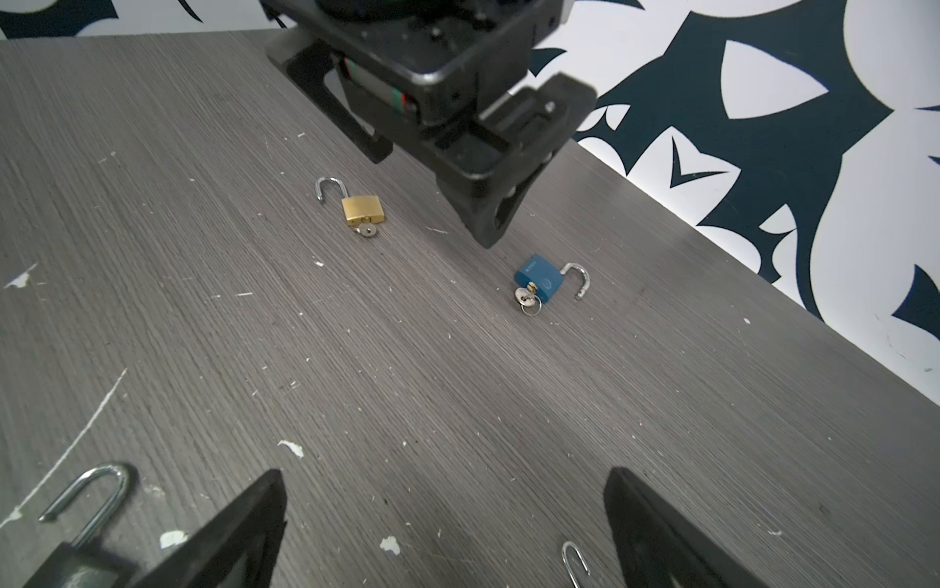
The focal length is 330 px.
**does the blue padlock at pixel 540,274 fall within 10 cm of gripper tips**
No.

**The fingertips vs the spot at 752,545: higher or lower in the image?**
The fingertips are higher in the image.

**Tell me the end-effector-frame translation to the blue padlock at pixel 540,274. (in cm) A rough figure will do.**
You'd move 9 cm right, 3 cm down and 22 cm forward.

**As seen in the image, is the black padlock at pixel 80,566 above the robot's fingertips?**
No.

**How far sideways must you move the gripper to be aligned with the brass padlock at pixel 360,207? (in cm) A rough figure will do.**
8 cm left, approximately.

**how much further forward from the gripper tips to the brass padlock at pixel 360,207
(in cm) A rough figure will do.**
Roughly 25 cm.

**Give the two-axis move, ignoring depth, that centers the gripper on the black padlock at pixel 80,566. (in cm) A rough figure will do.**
Shift it 16 cm left and 7 cm down.

